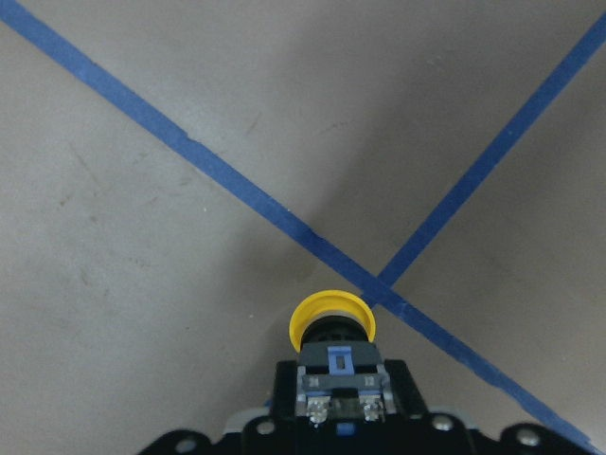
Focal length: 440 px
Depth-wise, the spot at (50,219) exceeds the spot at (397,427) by 9.8 cm.
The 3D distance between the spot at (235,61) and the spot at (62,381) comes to 19.6 cm.
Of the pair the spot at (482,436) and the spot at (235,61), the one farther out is the spot at (235,61).
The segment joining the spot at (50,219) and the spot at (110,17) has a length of 10.0 cm.
